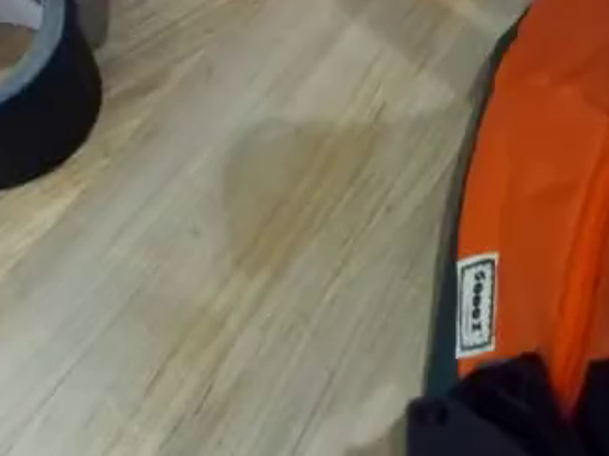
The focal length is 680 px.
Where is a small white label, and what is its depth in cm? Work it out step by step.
Pixel: (475, 268)
Opposite edges: (476, 354), (478, 257)
Apparent size = sqrt((478 - 476)^2 + (354 - 257)^2) = 97 px
Real size ≈ 3.4 cm
Distance = focal length * real size / apparent size = 680 * 3.4 / 97 = 23.8 cm
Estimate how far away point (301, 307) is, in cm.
28.0
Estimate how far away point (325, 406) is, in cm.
26.9
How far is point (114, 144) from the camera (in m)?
0.293
